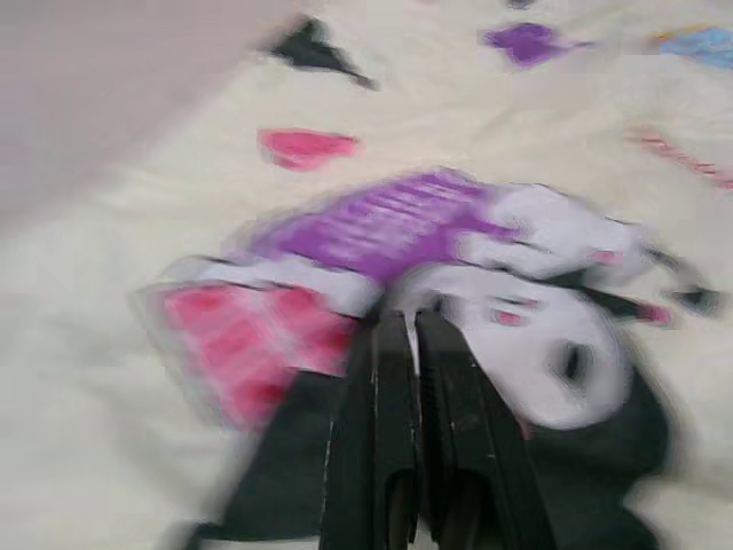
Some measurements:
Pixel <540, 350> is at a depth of 18.5cm.
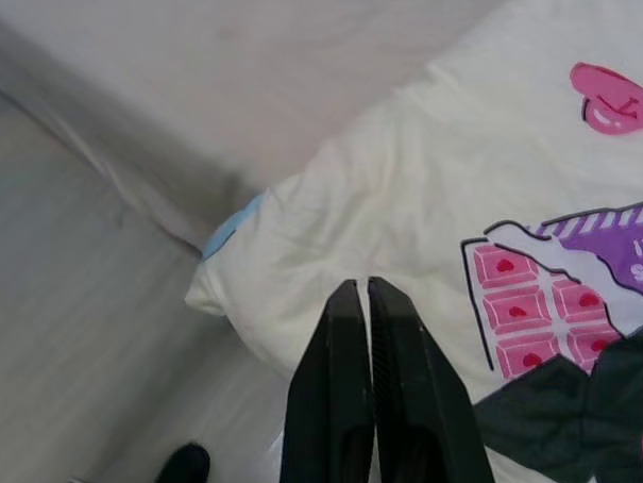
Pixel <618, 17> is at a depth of 31.2cm.
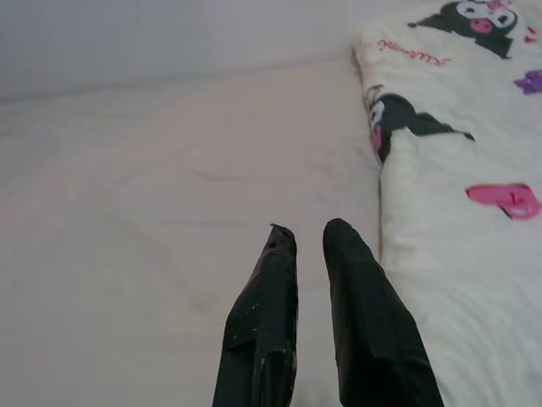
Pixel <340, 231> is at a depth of 9.4cm.
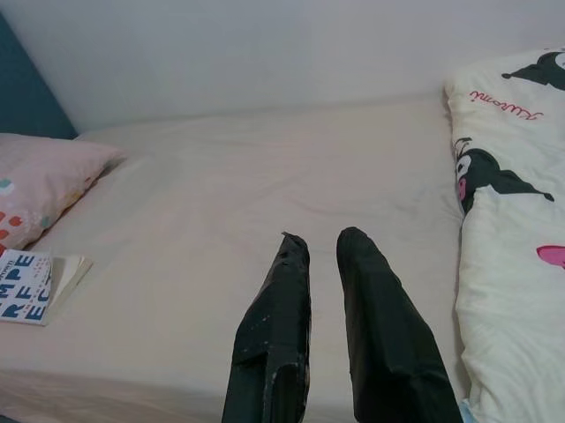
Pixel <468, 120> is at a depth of 72.9cm.
